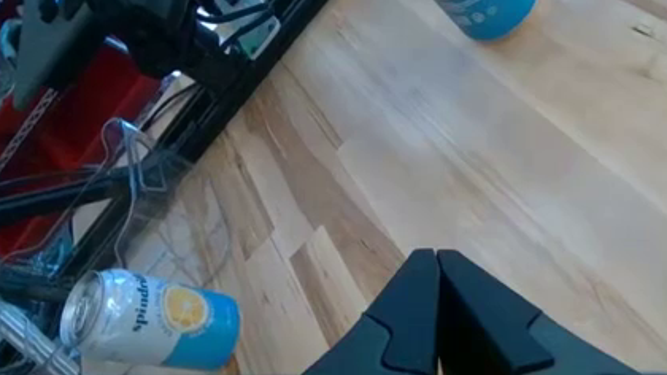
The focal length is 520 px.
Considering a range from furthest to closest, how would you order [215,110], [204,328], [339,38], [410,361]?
[215,110], [339,38], [204,328], [410,361]

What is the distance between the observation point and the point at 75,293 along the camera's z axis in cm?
40.6

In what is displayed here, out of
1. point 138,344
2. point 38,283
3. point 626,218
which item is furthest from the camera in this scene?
point 38,283

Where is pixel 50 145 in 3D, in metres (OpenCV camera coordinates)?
(-1.190, -0.179, 2.322)

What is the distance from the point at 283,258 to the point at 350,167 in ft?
0.32

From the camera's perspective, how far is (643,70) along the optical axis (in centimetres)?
28.5

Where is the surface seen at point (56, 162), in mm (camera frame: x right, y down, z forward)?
(-1181, -107, 2354)

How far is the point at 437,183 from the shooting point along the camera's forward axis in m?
0.36

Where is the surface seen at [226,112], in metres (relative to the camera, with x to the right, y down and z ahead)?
(-0.118, -0.085, 0.595)

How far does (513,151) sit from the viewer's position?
328mm

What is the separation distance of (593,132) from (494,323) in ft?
0.88

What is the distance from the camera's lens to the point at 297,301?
16.56 inches

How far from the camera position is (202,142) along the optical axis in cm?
60.8

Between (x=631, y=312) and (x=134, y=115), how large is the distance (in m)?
2.41

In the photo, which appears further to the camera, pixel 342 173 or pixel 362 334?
pixel 342 173

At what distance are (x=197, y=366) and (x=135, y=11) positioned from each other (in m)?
0.31

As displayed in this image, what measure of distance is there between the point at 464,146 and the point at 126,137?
34.5 centimetres

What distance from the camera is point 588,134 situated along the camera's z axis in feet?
0.97

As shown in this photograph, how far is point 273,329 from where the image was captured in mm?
428

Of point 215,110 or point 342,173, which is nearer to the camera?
point 342,173

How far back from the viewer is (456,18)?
0.36 m

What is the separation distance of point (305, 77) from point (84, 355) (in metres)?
0.31

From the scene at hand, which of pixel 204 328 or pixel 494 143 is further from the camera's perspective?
pixel 204 328
